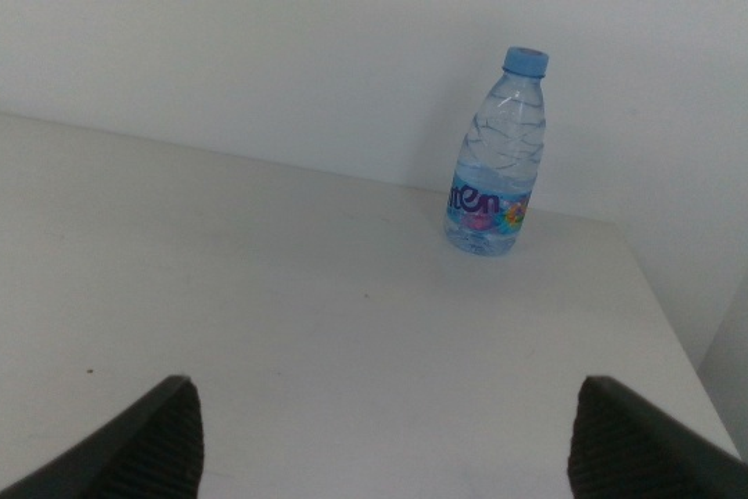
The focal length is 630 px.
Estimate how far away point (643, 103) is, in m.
0.58
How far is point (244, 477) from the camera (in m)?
0.30
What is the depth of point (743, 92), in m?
0.57
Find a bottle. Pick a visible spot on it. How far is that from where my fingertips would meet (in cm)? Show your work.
Where the fingertips would meet: at (393, 416), depth ≈ 11.9 cm
Bottle: at (499, 158), depth ≈ 49.8 cm
Forward = object depth − fingertip depth = 49.8 − 11.9 = 37.9 cm
Right of the fingertips ≈ 10.6 cm
Down from the fingertips ≈ -10.4 cm
Straight-line distance = √(forward² + right² + down²) = √(37.9² + 10.6² + (-10.4)²) = 40.7 cm
